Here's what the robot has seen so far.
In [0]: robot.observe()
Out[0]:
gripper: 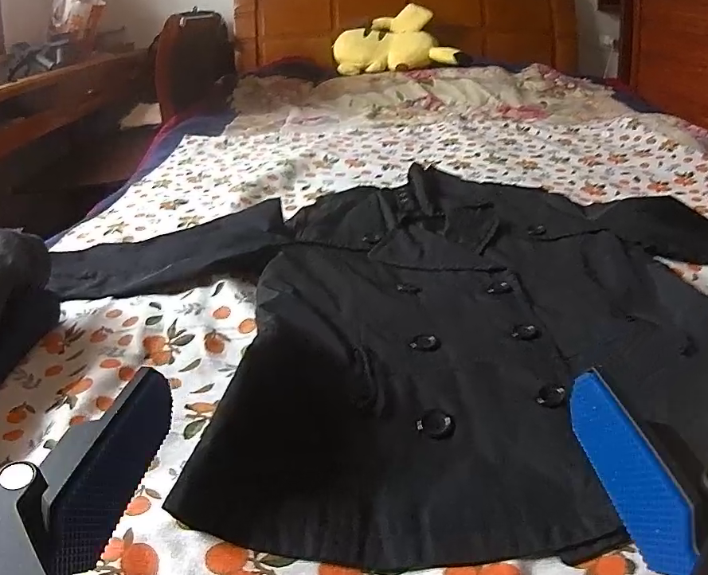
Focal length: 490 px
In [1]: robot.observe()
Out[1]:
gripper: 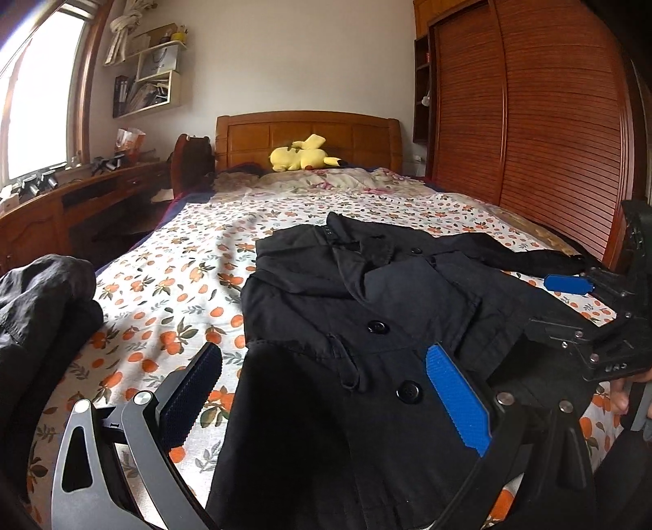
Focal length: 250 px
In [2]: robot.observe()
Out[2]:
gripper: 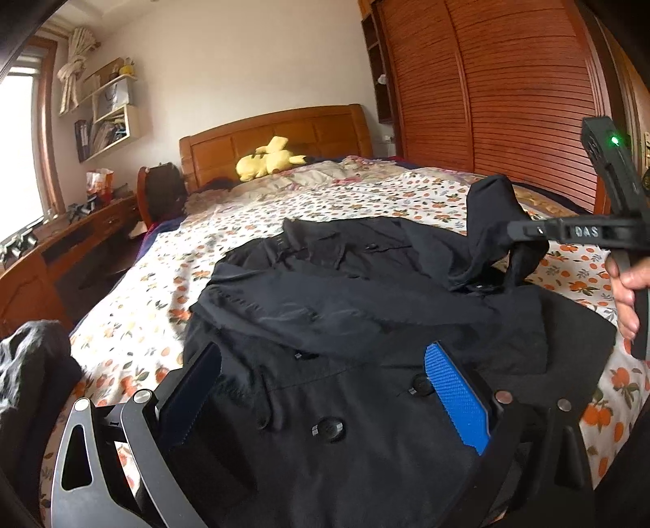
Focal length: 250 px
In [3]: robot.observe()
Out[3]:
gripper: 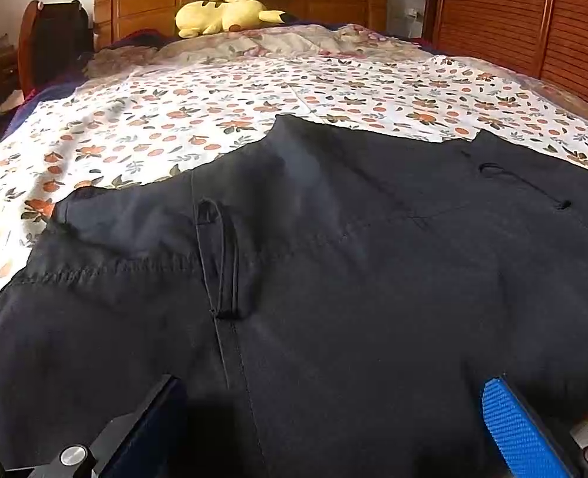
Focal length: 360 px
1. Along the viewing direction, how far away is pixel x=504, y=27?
102.1 cm
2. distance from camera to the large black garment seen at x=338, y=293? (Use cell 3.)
15.0 cm
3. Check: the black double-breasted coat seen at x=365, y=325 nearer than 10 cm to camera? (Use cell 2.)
nope
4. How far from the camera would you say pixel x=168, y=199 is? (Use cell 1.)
130.4 cm
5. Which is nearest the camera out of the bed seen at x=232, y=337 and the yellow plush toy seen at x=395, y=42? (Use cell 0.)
the bed
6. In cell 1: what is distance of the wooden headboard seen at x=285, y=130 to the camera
171.8 cm
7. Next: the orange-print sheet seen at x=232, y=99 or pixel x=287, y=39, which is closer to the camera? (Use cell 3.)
the orange-print sheet seen at x=232, y=99
